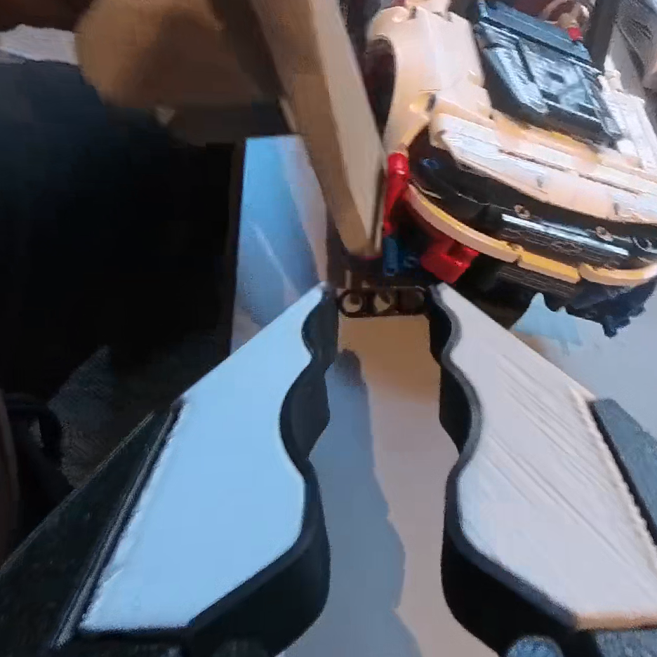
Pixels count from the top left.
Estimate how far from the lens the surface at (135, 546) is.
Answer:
3 inches.
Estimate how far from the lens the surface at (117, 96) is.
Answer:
5 inches.
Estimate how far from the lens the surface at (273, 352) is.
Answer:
4 inches.
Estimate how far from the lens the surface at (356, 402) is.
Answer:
8 inches.
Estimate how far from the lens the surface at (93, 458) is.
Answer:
33 inches.
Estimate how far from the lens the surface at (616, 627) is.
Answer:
2 inches.
